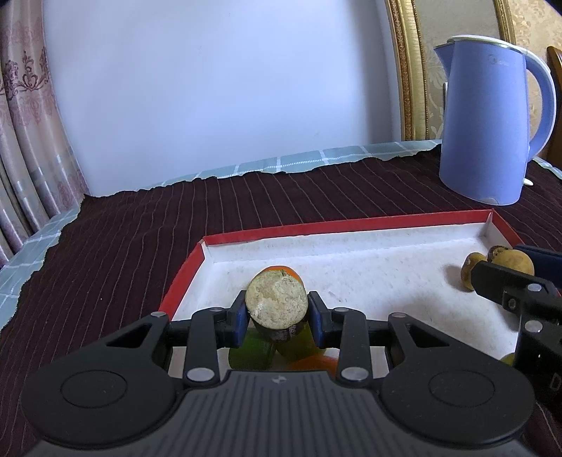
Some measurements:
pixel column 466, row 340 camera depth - 0.15m.
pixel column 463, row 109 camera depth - 0.26m.
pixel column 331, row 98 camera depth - 0.68m.
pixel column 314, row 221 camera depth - 0.32m.
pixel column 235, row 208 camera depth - 0.38m.
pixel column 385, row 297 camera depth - 0.20m.
